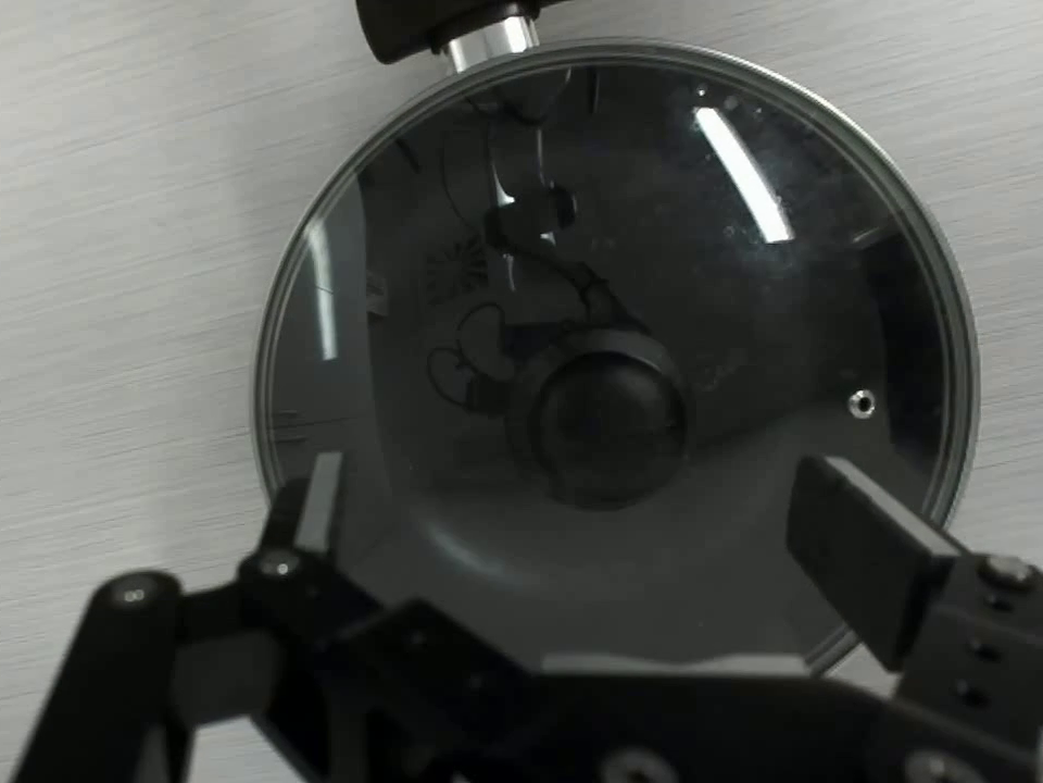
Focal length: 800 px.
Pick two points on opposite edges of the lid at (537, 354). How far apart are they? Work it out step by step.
Actual size ≈ 24.3 cm
Opposite edges: (258, 351), (974, 359)
Apparent size = √((974 − 258)² + (359 − 351)²) = 716 px
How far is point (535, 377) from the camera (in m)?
0.24
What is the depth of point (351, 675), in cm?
9.3
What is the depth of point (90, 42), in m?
0.40
